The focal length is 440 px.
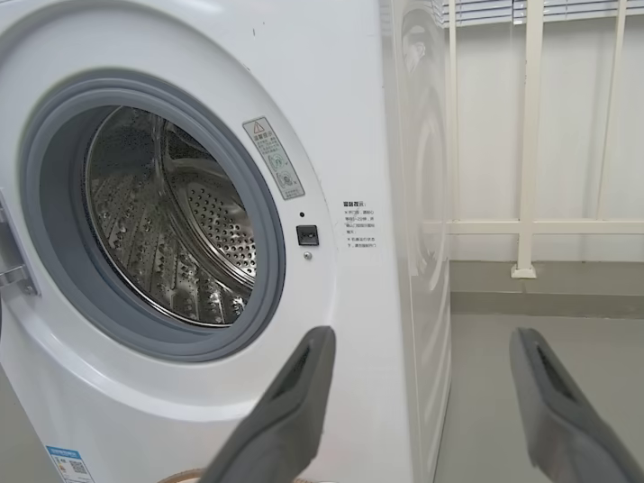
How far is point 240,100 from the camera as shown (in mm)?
431

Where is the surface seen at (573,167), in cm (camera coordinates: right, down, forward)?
(64.8, -19.8, 106.8)

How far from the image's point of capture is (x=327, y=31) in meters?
0.369

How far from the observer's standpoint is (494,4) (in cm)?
100.0

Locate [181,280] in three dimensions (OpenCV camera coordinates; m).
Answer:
(-0.217, 0.063, 0.744)

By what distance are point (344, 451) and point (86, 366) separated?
1.176ft

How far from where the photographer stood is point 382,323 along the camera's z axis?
17.23 inches

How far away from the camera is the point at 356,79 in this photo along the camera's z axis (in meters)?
0.372

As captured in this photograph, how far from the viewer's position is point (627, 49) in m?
0.949

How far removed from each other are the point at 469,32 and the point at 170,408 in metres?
1.016

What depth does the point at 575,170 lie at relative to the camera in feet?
3.501

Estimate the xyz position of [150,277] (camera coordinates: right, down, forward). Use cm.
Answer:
(-24.6, 5.4, 69.8)

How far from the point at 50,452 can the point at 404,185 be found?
66.9cm

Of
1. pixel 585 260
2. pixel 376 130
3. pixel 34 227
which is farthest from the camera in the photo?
pixel 585 260

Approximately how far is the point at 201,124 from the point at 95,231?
0.912ft

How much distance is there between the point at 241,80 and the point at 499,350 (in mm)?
773

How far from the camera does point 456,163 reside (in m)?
1.154

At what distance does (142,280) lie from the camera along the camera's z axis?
0.680 meters

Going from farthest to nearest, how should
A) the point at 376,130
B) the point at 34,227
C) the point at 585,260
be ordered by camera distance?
1. the point at 585,260
2. the point at 34,227
3. the point at 376,130

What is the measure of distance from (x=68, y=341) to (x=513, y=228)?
946 mm

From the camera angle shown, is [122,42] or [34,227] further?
[34,227]

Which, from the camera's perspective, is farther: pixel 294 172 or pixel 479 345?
pixel 479 345

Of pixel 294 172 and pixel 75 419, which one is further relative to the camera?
pixel 75 419
